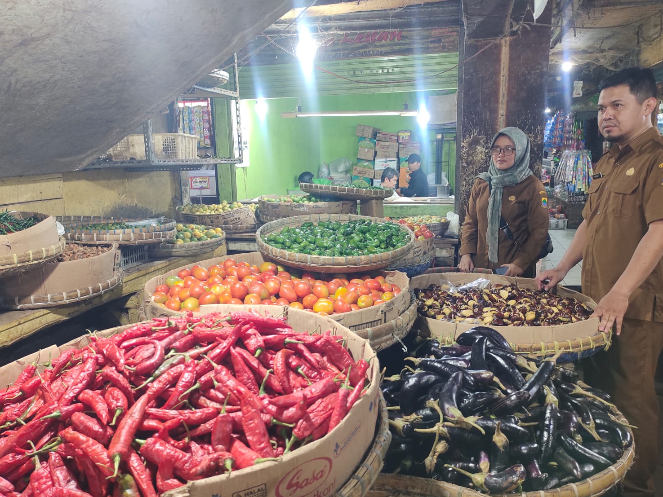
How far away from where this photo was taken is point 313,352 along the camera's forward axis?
1911 millimetres

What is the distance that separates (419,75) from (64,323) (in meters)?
7.66

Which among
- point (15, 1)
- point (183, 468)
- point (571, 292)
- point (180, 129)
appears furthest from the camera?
point (180, 129)

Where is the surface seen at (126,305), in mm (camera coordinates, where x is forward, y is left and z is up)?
(4382, 1986, -553)

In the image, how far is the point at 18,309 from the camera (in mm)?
3145

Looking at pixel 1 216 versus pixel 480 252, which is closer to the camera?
pixel 1 216

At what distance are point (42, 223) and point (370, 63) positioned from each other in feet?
24.1

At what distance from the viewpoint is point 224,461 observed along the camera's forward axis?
125 centimetres

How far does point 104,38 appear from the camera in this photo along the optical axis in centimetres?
287

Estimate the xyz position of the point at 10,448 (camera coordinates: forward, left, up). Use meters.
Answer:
(1.41, 1.01, -0.63)

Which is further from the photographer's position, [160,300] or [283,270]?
[283,270]

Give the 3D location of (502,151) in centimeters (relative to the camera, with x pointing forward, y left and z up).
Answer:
(413, -154, 88)

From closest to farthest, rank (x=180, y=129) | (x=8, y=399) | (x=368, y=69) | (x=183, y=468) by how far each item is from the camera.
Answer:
(x=183, y=468) < (x=8, y=399) < (x=180, y=129) < (x=368, y=69)

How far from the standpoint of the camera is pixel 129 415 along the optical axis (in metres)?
1.44

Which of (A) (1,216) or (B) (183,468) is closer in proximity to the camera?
(B) (183,468)

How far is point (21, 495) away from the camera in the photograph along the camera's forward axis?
4.09ft

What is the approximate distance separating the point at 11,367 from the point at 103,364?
1.34 ft

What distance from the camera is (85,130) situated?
3.89 metres

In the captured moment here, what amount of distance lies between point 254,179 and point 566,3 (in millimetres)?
7926

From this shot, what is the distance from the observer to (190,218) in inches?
249

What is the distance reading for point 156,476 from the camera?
4.40ft

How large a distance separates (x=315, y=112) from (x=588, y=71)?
7.45 m

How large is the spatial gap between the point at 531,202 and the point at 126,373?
3.67 m
